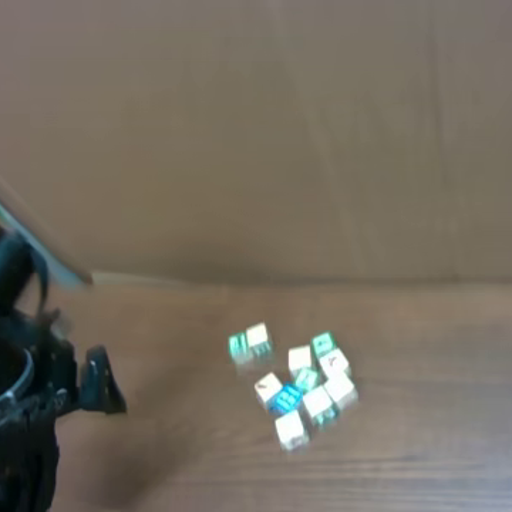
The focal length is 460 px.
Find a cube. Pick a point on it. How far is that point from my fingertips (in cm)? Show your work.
Where the fingertips would meet: at (297, 423), depth: about 9.5 cm
Cube: at (289, 424), depth: about 56.7 cm
Ahead = object depth - fingertip depth = 56.7 - 9.5 = 47.2 cm
Right of the fingertips: about -1.1 cm
Down from the fingertips: about 17.5 cm
Distance = sqrt(ahead^2 + right^2 + down^2) = sqrt(47.2^2 + (-1.1)^2 + 17.5^2) = 50.4 cm
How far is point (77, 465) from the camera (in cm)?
66.4
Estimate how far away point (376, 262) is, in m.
0.692
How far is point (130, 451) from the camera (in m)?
0.651
